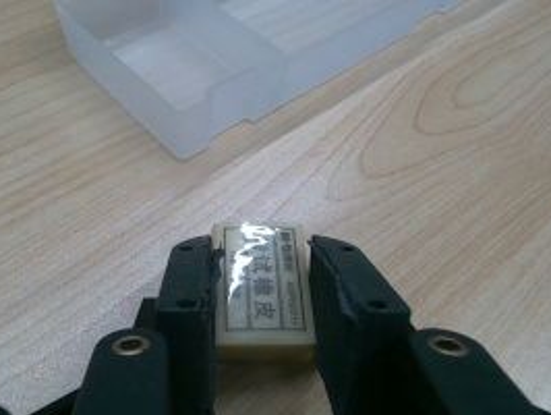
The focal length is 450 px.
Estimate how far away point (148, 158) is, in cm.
14.2
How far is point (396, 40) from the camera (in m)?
0.18
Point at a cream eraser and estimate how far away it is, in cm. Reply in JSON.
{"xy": [264, 324], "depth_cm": 8.5}
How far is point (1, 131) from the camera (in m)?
0.15
